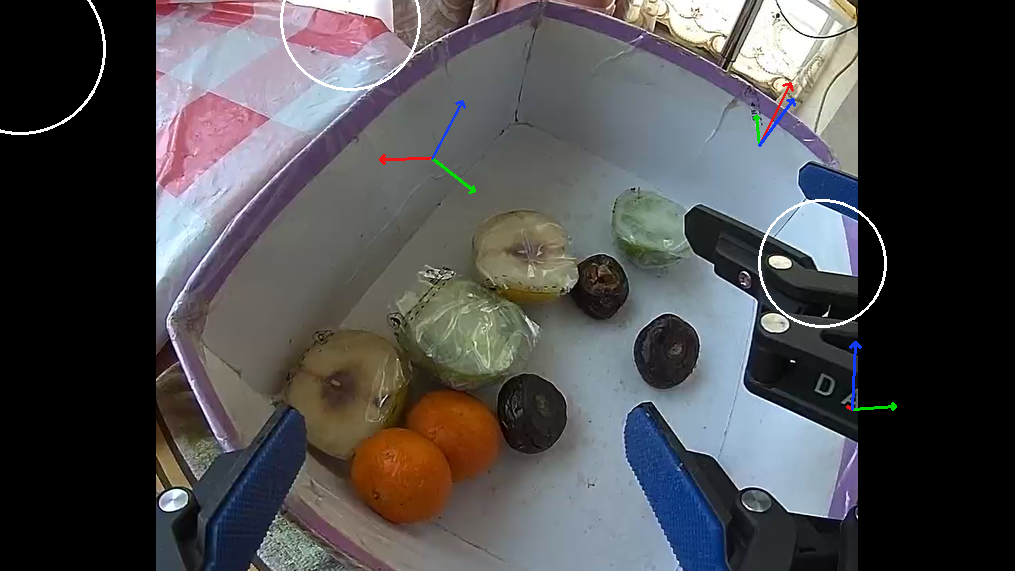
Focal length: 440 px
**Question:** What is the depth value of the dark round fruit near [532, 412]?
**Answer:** 202 mm

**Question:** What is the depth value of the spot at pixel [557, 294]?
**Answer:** 237 mm

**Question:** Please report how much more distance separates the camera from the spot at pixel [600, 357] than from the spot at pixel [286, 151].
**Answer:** 97 mm

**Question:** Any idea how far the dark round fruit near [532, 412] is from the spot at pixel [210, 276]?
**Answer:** 151 mm

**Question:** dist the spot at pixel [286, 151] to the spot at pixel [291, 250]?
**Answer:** 41 mm

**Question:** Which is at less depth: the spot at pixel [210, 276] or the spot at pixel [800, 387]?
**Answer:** the spot at pixel [800, 387]

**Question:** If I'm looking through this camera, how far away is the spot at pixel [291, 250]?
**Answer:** 165 mm

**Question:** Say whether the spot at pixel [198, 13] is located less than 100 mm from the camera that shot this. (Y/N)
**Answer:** N

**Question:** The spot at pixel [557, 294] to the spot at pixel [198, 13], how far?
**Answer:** 332 mm

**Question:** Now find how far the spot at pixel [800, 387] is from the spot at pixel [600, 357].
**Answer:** 167 mm

